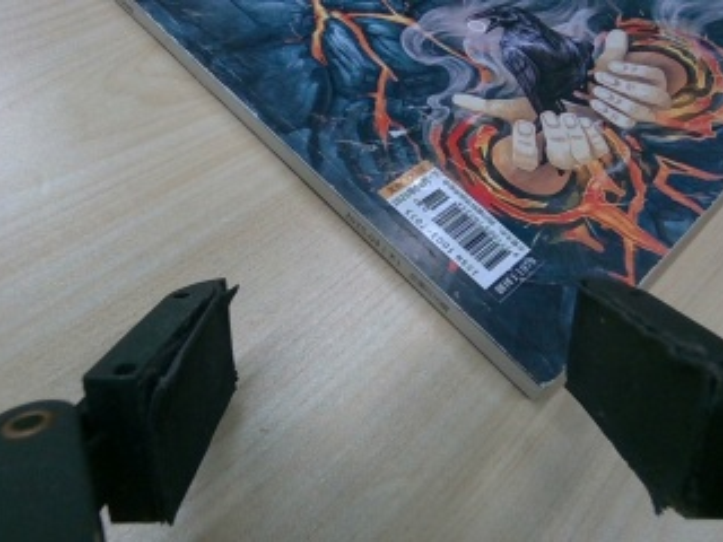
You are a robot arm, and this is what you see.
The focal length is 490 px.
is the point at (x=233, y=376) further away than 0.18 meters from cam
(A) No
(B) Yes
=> (A)
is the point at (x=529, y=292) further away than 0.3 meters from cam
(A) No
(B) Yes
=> (A)
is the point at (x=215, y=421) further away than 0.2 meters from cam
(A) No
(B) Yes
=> (A)
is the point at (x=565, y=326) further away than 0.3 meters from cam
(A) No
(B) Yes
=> (A)
